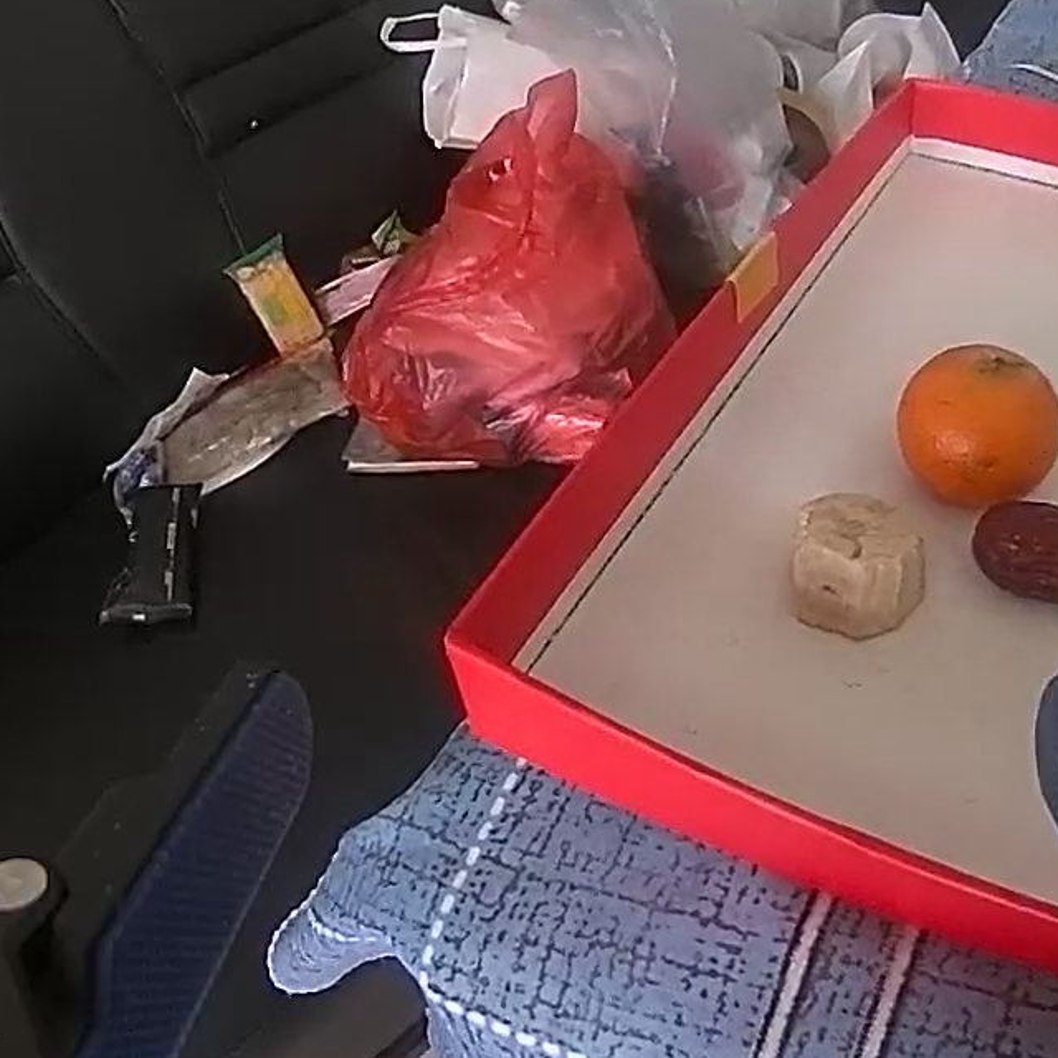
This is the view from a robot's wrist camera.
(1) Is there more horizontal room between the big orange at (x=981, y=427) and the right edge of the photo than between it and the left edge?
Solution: no
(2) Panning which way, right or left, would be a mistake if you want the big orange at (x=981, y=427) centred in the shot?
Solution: left
